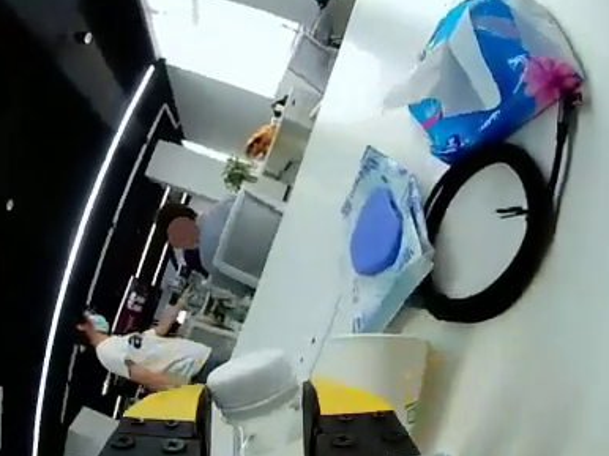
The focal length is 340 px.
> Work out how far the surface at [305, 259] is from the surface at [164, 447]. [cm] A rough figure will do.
58 centimeters
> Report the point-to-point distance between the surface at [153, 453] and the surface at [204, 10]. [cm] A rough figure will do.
448 centimeters
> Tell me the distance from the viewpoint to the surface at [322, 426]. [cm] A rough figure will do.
8 centimeters
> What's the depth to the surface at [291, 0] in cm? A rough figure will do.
290 centimeters
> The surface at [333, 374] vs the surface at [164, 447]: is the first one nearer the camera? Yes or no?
no
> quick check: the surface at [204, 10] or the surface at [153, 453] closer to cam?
the surface at [153, 453]
